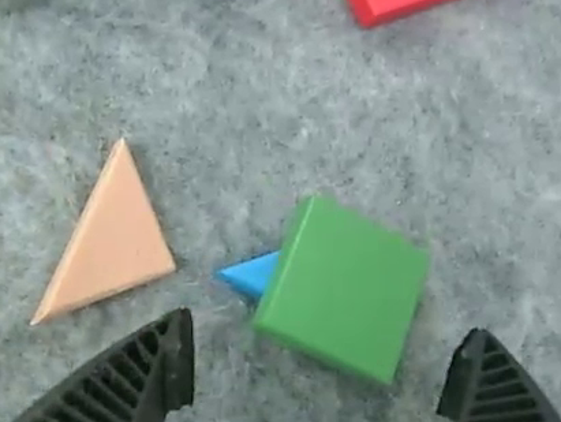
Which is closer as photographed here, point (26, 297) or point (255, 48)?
point (26, 297)

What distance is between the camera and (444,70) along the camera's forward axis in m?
0.19

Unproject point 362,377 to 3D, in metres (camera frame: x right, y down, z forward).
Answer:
(0.019, 0.039, 0.144)

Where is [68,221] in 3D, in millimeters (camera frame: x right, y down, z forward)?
(-51, 3, 144)

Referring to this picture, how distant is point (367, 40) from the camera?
185mm

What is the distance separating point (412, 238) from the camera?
0.17 metres

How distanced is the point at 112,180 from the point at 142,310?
0.03 m

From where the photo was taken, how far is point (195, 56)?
0.545 ft

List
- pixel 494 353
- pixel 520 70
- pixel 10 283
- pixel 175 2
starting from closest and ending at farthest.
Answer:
pixel 494 353 → pixel 10 283 → pixel 175 2 → pixel 520 70

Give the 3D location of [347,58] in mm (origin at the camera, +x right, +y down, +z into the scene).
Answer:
(19, -44, 181)

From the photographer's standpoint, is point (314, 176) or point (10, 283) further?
point (314, 176)

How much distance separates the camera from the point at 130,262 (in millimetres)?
138

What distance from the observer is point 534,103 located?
0.651 feet

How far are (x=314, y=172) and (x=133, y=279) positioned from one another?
60 millimetres

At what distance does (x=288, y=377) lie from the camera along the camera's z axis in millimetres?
153

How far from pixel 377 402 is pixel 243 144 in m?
0.08

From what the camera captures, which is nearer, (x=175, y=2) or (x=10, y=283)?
(x=10, y=283)

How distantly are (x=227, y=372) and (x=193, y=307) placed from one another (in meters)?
0.02

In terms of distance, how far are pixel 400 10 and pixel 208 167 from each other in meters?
0.07

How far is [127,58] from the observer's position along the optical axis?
0.16 meters

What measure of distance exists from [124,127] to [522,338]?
0.12 m

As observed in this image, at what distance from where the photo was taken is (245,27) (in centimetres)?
17.3

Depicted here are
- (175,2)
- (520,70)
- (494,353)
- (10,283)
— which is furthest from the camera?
(520,70)
